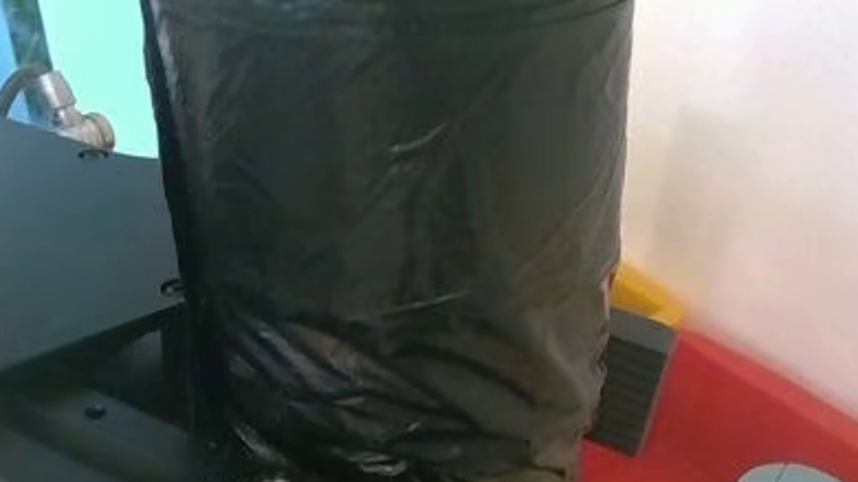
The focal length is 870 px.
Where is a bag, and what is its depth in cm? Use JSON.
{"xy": [410, 179], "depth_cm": 7.6}
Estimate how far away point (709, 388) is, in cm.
40.4
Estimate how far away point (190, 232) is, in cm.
9.1
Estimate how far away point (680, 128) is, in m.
0.401
